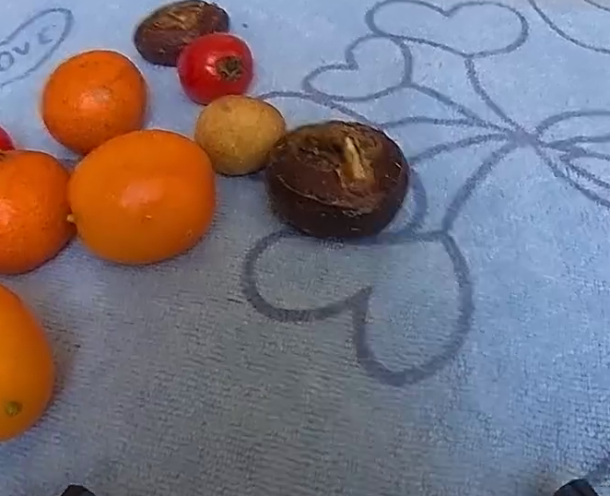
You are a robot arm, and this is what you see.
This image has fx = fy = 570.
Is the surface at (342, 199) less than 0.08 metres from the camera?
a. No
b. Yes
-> a. No
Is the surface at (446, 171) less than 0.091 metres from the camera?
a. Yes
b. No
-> b. No
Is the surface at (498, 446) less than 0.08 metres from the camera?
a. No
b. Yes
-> a. No
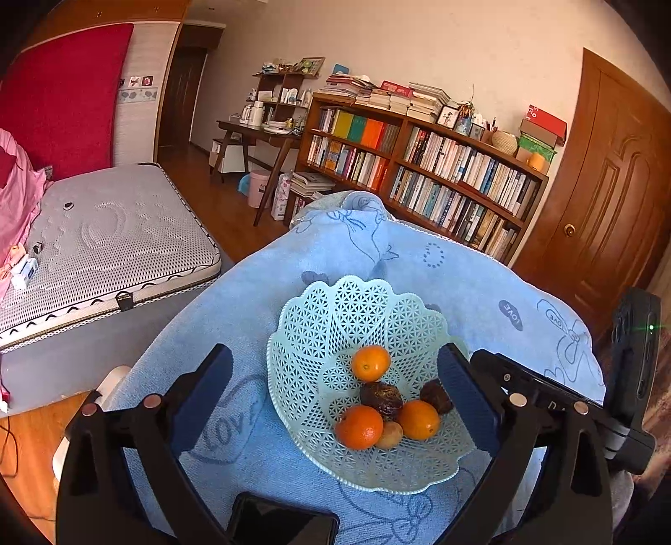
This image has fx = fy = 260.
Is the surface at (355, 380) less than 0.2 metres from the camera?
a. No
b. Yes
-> a. No
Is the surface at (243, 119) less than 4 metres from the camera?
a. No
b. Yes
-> b. Yes
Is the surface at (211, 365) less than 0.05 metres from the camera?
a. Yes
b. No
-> b. No
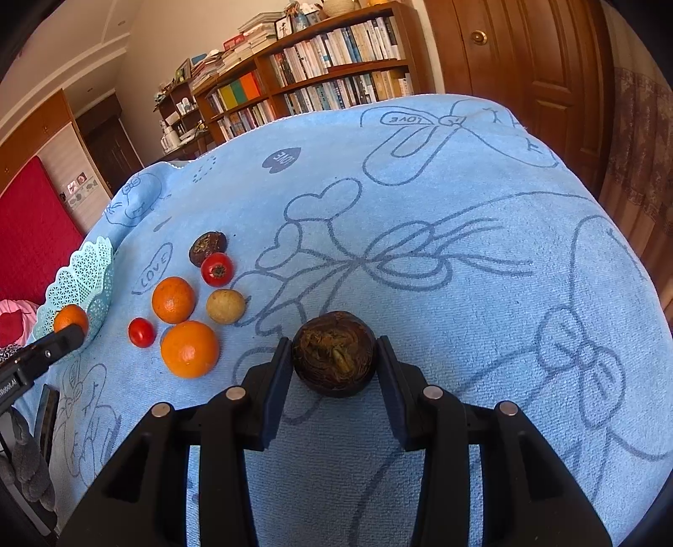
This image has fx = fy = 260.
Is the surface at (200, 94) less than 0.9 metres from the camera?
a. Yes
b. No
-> b. No
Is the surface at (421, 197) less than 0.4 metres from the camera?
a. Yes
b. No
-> a. Yes
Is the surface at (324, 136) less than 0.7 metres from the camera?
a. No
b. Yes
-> b. Yes
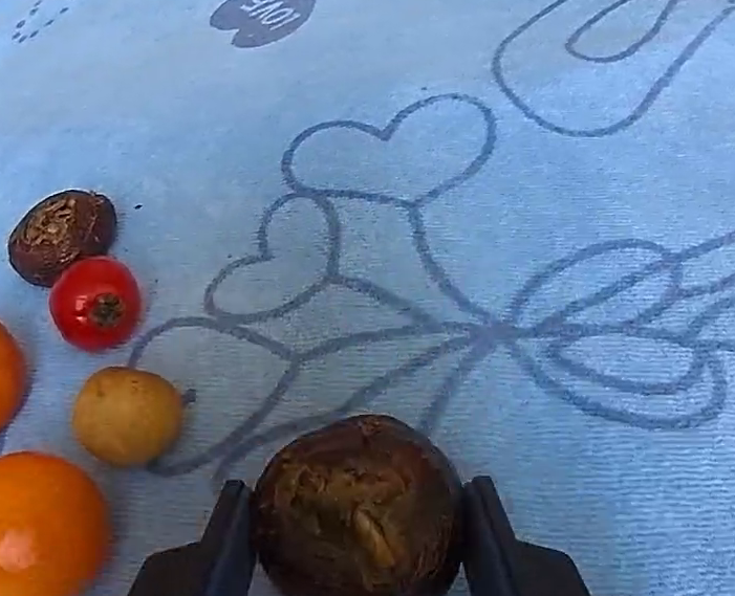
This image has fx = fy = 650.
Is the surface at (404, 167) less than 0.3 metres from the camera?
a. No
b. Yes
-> b. Yes
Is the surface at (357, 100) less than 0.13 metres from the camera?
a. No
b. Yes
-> a. No
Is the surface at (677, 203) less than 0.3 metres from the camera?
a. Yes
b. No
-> a. Yes
